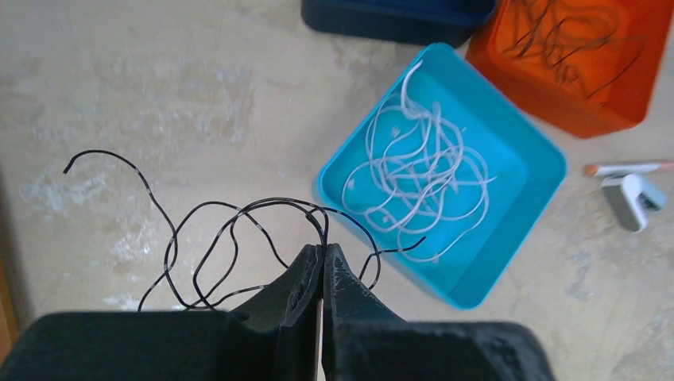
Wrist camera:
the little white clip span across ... 5.4 cm
